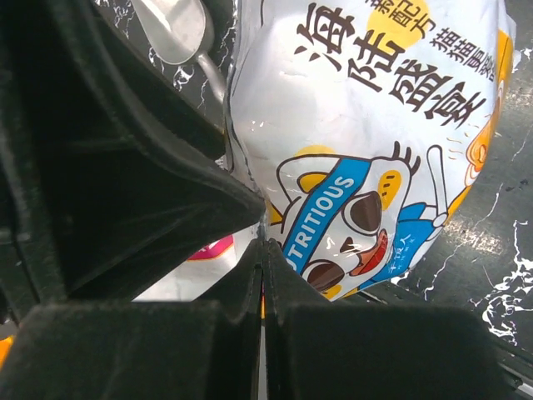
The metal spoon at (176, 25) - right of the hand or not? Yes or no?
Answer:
no
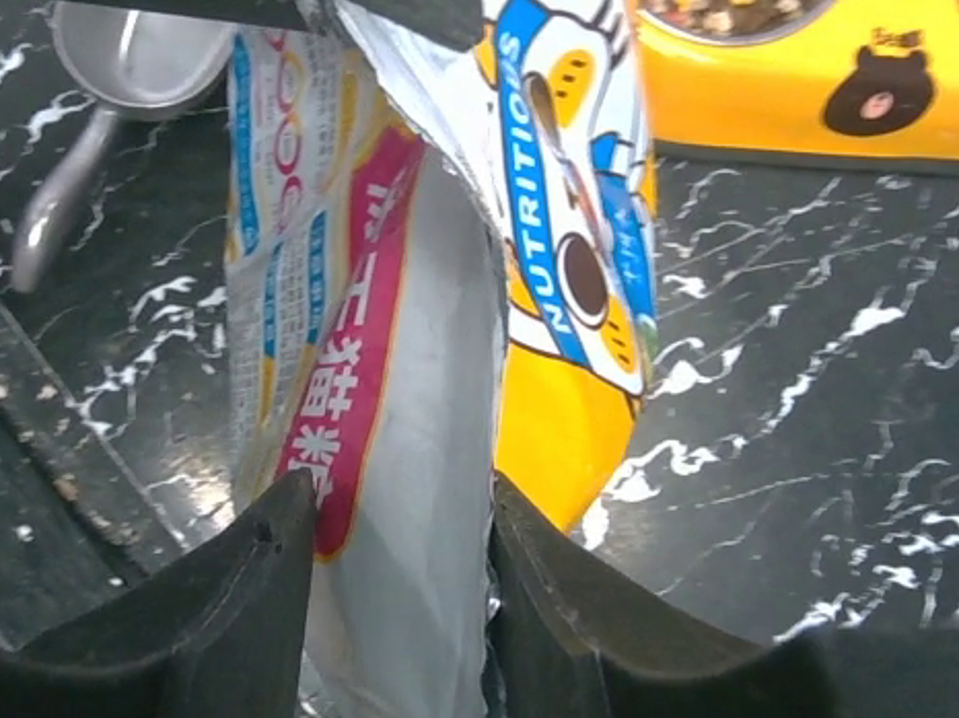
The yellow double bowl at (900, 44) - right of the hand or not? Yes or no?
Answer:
yes
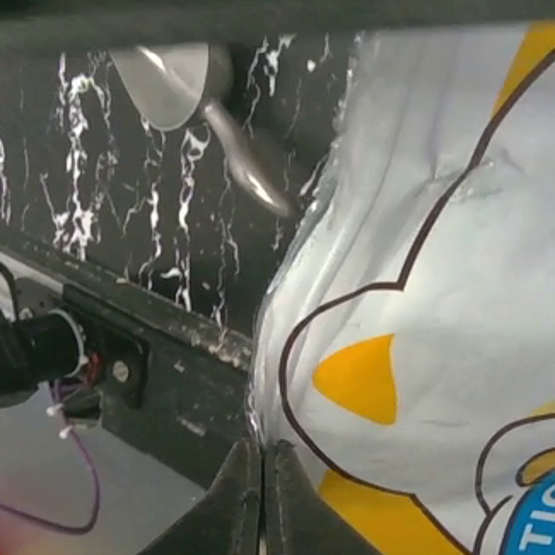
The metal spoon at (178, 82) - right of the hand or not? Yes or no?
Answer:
no
